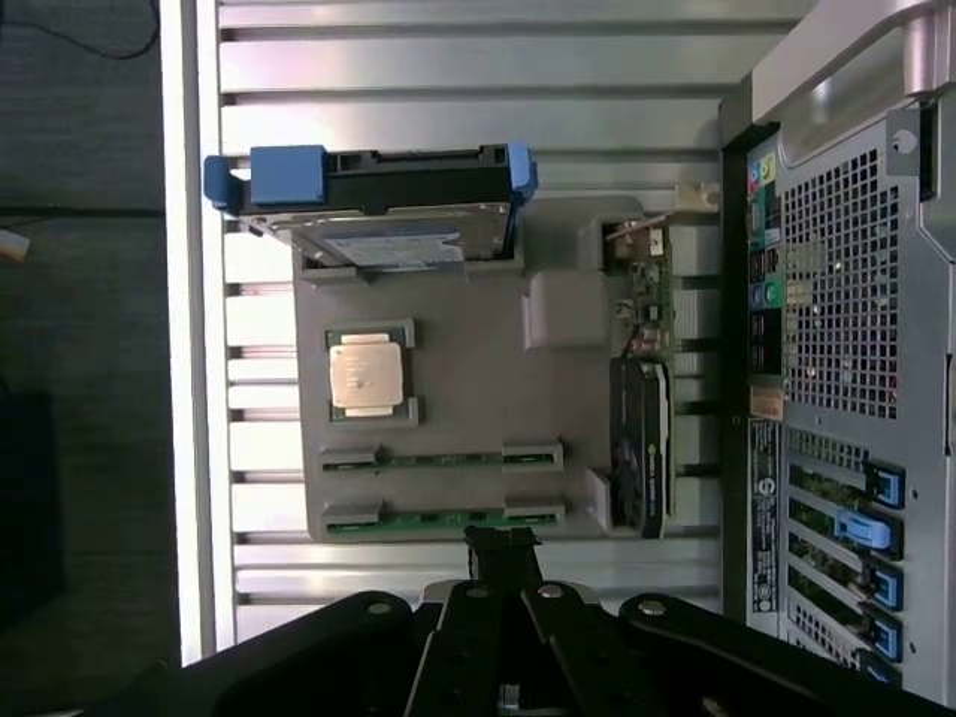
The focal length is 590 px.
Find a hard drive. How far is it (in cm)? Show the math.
Pixel: (377, 212)
Opposite edges: (221, 210), (520, 208)
Span in the image = √((520 - 221)² + (210 - 208)²) = 299 px
Physical span ≈ 11.1 cm
Distance from the camera = focal length · physical span / span in the image = 590 · 11.1 / 299 = 21.9 cm
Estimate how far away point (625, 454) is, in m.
0.32
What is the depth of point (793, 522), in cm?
34.1
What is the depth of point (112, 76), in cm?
123.2
